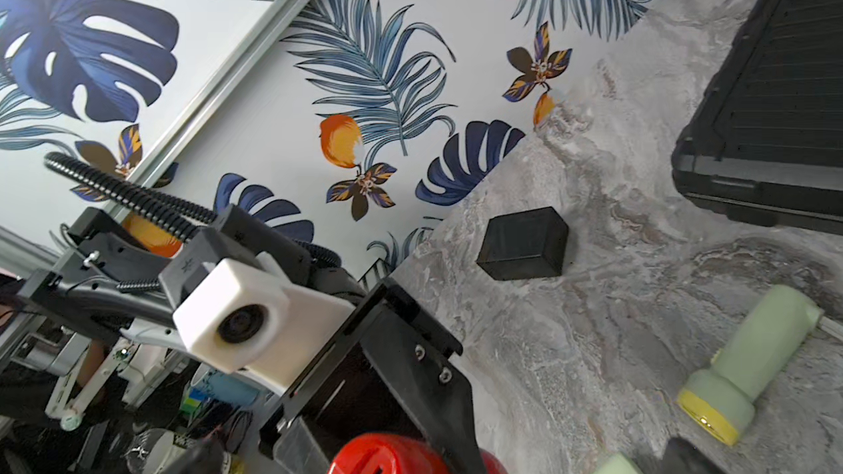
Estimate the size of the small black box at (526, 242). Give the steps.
Physical size: about 11.3 cm
Opposite edges: (481, 246), (567, 240)
Size in pixels = sqrt((567 - 481)^2 + (246 - 240)^2) = 86 px
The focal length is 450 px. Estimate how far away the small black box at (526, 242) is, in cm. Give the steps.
Distance = focal length * physical size / size in pixels = 450 * 11.3 / 86 = 59.1 cm
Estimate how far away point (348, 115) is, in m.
0.735
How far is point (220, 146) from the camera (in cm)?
70.0
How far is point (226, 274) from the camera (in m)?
0.179
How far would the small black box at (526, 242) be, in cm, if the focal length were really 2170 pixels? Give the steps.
Distance = focal length * physical size / size in pixels = 2170 * 11.3 / 86 = 285.1 cm
